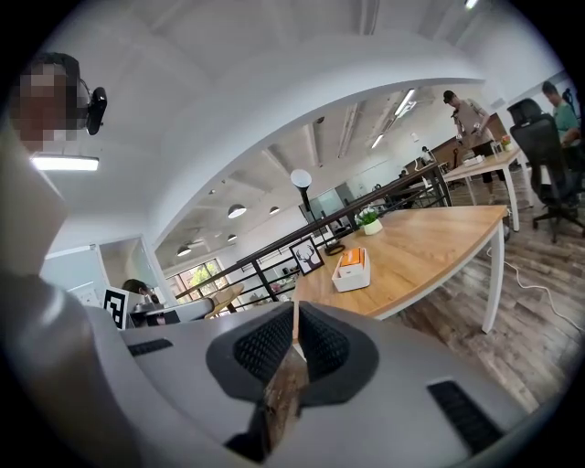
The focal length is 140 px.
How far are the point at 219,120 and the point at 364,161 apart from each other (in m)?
5.972

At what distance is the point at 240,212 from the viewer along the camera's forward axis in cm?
355.1

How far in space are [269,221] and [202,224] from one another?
9.541 ft

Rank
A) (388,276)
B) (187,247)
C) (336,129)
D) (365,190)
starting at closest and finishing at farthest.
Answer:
(388,276) → (336,129) → (187,247) → (365,190)

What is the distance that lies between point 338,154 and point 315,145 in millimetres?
1668

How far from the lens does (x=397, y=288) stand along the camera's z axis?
336 millimetres

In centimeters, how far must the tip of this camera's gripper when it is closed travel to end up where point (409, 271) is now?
46.3

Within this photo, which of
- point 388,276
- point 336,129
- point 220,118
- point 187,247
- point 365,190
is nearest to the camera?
point 388,276

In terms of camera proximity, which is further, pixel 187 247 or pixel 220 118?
pixel 187 247

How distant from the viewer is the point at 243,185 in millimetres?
4517

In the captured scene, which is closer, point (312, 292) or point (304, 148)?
point (312, 292)

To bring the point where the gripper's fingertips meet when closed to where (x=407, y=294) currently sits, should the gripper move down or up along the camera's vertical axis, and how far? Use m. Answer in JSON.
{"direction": "down", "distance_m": 0.107}

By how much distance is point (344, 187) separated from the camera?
6219mm

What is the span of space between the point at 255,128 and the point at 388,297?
200.3 cm

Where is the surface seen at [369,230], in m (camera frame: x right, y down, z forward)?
(0.531, -0.032, 0.911)

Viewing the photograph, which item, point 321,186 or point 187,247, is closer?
point 187,247

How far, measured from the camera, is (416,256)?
40.7 cm

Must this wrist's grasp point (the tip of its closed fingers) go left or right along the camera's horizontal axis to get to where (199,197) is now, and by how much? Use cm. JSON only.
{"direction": "left", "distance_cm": 145.3}

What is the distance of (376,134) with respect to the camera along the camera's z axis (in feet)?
14.006

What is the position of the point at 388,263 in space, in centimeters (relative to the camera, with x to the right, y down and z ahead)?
(37.0, 11.2, 47.9)

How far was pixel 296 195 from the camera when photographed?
6193mm

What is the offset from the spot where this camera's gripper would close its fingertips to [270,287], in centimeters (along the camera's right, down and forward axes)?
(-32.2, 64.6, 166.3)

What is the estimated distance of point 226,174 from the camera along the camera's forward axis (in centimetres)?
169.6

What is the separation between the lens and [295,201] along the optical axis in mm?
6269

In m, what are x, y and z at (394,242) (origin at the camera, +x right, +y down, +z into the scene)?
(0.499, 0.037, 0.607)

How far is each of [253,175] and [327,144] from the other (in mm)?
2997

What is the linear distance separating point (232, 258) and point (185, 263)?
2.133 meters
